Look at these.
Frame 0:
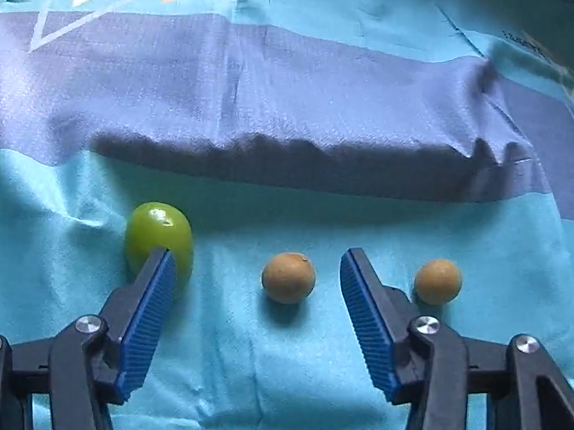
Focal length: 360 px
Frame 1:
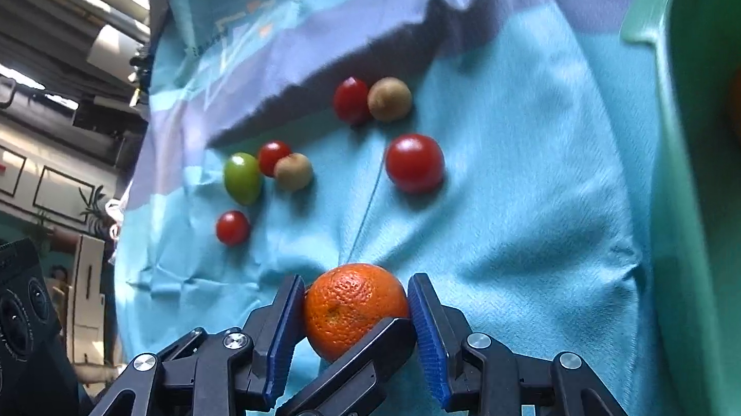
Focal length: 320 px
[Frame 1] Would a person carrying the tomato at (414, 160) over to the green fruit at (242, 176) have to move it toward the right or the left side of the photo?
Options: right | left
left

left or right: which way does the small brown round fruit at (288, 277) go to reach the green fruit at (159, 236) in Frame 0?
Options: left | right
left

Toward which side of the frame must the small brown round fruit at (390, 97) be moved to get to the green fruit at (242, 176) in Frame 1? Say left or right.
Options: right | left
left

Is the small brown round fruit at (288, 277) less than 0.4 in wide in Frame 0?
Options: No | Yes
No

